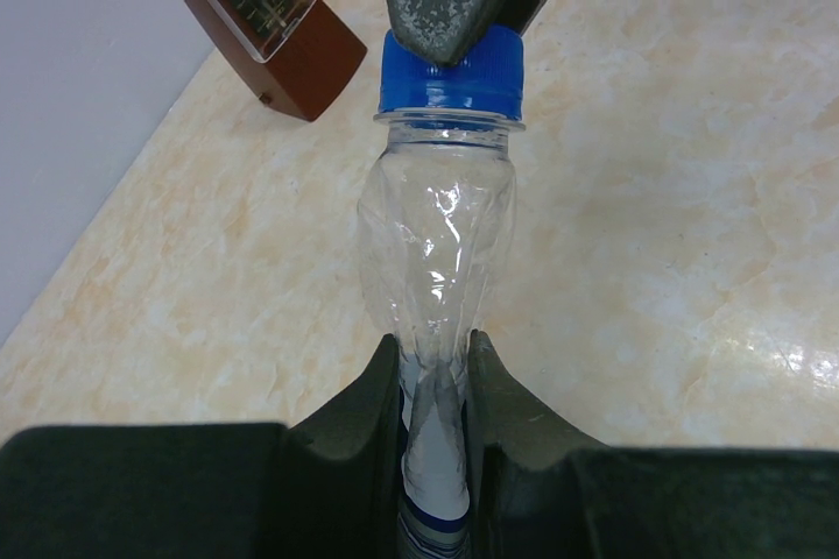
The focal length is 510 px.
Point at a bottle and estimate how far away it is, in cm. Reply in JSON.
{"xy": [438, 197], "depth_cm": 10.3}
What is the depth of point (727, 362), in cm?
23.3
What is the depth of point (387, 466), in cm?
8.8
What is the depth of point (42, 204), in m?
0.545
